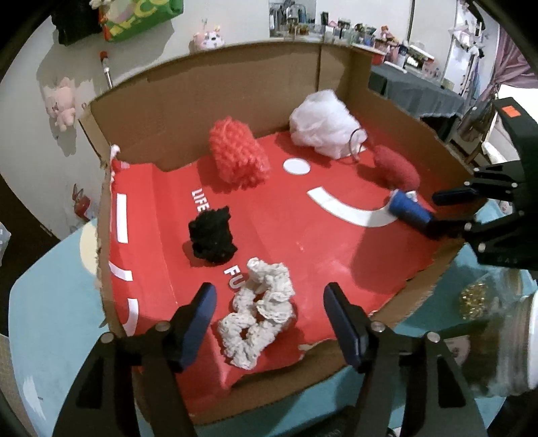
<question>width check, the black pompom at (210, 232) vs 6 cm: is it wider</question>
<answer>No</answer>
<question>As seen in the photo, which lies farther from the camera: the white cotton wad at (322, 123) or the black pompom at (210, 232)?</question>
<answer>white cotton wad</answer>
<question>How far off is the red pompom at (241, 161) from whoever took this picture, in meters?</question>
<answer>0.180</answer>
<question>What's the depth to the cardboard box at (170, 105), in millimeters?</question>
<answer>172</answer>
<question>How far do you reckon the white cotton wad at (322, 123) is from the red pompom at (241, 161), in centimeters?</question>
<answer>10.9</answer>
